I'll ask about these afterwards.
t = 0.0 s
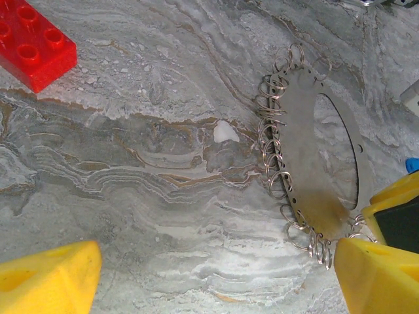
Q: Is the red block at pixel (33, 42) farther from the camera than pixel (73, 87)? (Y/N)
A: N
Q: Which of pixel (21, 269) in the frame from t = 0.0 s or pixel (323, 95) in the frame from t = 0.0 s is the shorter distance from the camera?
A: pixel (21, 269) in the frame from t = 0.0 s
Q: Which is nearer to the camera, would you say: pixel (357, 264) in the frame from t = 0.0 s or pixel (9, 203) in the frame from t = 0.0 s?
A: pixel (357, 264) in the frame from t = 0.0 s
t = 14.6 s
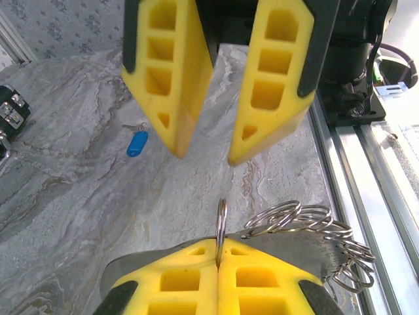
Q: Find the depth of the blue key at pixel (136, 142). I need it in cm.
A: about 37 cm
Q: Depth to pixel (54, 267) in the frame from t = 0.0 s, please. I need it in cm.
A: about 7 cm
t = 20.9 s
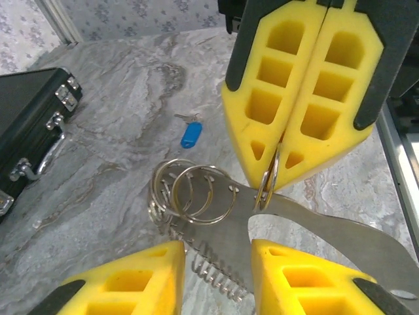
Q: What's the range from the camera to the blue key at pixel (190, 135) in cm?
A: about 37 cm
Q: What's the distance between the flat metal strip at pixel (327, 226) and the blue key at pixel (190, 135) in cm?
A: about 29 cm
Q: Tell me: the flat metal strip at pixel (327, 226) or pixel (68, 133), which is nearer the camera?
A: the flat metal strip at pixel (327, 226)
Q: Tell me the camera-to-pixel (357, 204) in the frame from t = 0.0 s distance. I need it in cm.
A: about 24 cm
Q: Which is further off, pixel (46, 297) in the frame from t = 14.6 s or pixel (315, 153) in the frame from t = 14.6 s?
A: pixel (315, 153) in the frame from t = 14.6 s
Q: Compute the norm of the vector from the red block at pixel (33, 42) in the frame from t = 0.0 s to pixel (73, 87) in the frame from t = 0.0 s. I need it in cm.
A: about 3 cm
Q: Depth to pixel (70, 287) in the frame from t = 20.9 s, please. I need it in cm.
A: about 6 cm
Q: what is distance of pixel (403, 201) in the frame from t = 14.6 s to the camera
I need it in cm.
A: about 25 cm
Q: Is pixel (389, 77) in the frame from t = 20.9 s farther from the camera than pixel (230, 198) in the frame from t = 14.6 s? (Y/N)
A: N
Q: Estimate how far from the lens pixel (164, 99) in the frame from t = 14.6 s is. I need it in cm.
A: about 10 cm
